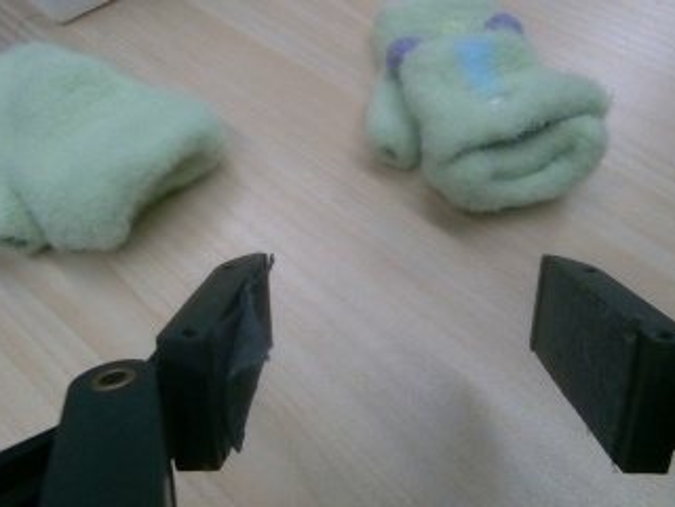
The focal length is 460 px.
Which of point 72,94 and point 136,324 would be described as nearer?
point 136,324

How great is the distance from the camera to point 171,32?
0.727 ft

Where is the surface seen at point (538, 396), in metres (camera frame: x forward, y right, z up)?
(0.126, 0.057, -0.040)

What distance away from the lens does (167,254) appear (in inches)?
6.24

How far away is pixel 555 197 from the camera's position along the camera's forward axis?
0.165 metres

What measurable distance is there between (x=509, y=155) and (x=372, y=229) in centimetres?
5.3

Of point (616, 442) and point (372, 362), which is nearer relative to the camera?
point (616, 442)

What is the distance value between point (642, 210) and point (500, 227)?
0.178ft

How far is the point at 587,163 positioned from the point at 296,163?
105 millimetres

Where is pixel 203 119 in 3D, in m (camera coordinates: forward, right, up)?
(0.165, -0.047, 0.048)

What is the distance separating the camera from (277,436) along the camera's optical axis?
0.125 metres

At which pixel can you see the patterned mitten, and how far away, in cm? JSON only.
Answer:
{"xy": [488, 100], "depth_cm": 15.9}

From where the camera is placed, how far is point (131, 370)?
0.217 feet

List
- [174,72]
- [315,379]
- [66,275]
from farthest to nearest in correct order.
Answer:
[174,72], [66,275], [315,379]

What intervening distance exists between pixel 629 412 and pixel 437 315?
2.94 inches

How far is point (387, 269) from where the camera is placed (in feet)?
0.494

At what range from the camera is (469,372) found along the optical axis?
0.130m

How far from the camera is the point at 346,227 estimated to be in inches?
6.32
